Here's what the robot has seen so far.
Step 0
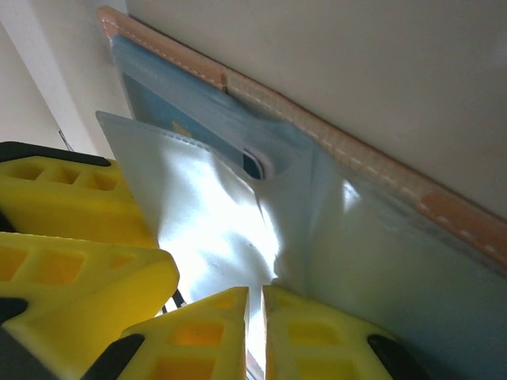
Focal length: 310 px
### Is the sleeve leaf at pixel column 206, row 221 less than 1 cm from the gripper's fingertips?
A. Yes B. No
B.

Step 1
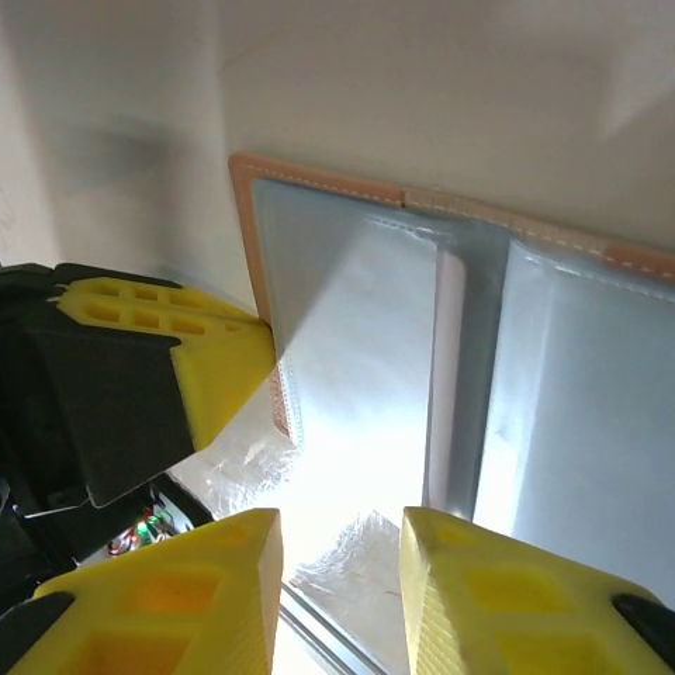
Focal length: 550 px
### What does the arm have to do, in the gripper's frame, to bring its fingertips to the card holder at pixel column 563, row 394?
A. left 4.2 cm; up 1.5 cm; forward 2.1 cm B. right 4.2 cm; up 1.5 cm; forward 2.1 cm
B.

